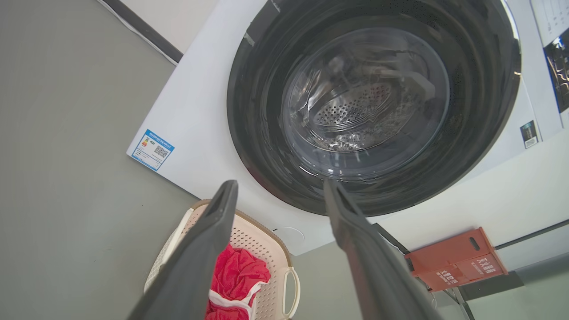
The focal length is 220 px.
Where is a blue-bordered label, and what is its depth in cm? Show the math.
Pixel: (153, 150)
Edge pixels: (139, 142), (165, 159)
Size in the image = √((165 - 139)² + (159 - 142)²) = 31 px
True size ≈ 7.2 cm
Depth = focal length × true size / size in the image = 220 × 7.2 / 31 = 51.1 cm
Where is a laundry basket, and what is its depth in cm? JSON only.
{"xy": [254, 238], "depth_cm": 58.5}
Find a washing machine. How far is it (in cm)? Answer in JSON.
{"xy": [372, 94], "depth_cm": 44.3}
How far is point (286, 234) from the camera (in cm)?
69.9
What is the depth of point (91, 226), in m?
0.43
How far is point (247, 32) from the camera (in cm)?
35.2
